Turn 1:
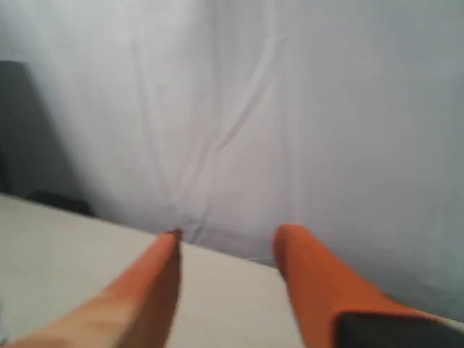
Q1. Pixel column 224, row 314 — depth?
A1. 544mm

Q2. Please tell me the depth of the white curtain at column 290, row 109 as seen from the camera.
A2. 573mm

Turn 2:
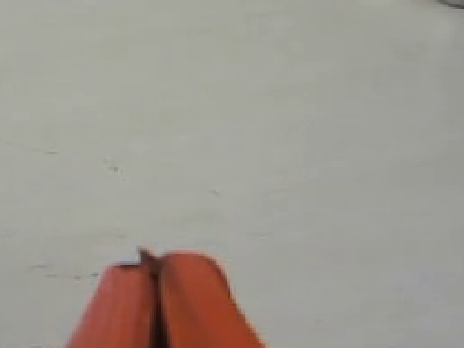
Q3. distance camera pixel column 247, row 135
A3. 428mm

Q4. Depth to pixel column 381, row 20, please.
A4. 499mm

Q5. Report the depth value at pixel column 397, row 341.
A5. 336mm

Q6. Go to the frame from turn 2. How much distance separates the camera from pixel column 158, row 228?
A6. 383mm

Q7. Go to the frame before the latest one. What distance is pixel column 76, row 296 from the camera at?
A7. 582mm

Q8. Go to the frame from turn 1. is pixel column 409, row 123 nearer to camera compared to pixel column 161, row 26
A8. yes

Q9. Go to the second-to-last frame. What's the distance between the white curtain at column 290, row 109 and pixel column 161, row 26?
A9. 266mm

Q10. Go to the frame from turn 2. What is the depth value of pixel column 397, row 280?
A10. 358mm

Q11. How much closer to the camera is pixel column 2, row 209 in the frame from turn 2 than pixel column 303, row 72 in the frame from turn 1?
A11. 145mm

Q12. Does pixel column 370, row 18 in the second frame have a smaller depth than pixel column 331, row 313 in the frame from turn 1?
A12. no

